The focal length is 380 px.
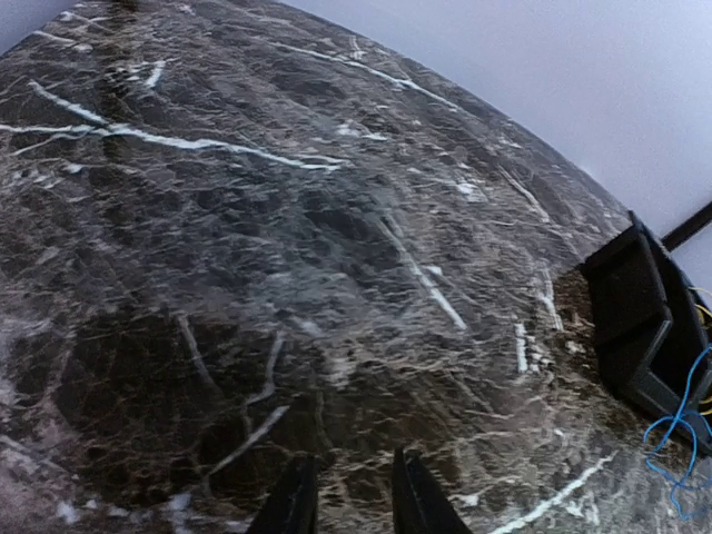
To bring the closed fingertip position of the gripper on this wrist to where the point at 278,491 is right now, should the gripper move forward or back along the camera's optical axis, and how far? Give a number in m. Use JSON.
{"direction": "back", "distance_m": 0.019}

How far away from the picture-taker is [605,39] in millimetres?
398

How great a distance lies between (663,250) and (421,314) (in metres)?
0.320

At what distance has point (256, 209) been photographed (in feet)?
0.661

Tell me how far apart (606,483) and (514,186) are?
29.4 centimetres

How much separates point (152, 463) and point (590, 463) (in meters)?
0.272

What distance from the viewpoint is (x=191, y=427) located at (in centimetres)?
13.0

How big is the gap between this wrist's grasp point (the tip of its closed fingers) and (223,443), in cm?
6.6

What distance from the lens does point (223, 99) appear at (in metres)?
0.239

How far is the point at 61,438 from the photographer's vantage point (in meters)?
0.103

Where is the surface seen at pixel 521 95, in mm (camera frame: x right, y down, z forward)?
(265, -263, 498)

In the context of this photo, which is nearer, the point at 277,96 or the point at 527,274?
the point at 277,96

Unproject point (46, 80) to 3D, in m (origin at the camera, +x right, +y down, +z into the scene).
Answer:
(-0.201, -0.126, 0.178)

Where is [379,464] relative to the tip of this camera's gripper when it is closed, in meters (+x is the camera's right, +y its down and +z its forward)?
(0.012, 0.033, 0.062)

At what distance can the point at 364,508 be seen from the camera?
140mm

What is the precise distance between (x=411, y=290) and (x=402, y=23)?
1.312 feet

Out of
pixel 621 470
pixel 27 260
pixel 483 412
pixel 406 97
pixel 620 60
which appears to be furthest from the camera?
pixel 620 60

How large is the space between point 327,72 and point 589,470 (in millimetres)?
392

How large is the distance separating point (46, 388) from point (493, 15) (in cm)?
57.6

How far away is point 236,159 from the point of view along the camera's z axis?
214mm

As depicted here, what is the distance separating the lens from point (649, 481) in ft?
0.757

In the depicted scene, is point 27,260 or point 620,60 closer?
point 27,260

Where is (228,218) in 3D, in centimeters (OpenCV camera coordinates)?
(-6.1, -2.6, 19.0)

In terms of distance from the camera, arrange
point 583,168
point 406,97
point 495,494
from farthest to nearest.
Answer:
point 583,168 → point 406,97 → point 495,494

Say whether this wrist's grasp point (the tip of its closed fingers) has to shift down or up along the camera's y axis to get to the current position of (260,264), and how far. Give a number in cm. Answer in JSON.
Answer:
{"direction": "up", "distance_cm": 5.6}

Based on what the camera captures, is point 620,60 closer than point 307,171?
No

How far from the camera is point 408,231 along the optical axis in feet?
0.809
